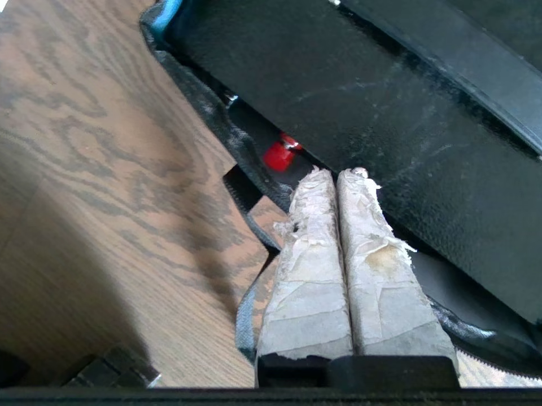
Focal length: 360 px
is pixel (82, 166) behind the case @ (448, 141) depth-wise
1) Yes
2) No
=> 1
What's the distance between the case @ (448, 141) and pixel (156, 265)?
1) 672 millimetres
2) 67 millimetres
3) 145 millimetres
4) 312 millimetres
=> 4
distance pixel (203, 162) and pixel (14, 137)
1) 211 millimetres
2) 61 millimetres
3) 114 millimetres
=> 1
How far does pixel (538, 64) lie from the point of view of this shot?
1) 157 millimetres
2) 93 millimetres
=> 1
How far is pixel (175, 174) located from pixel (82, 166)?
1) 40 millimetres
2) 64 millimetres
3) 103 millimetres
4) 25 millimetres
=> 3
